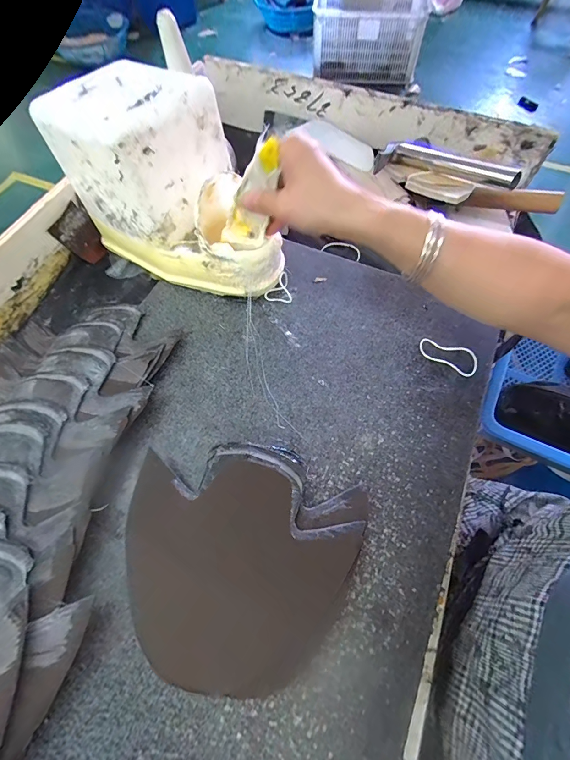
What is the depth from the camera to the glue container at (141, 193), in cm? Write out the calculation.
Edges: (114, 61), (233, 296)
Real size parallel to the image plane: about 29.3 cm
Size in the image = sqrt((233 - 114)^2 + (296 - 61)^2) = 263 px
Focal length: about 350 px
Distance = focal length * real size / size in the image = 350 * 29.3 / 263 = 39.0 cm
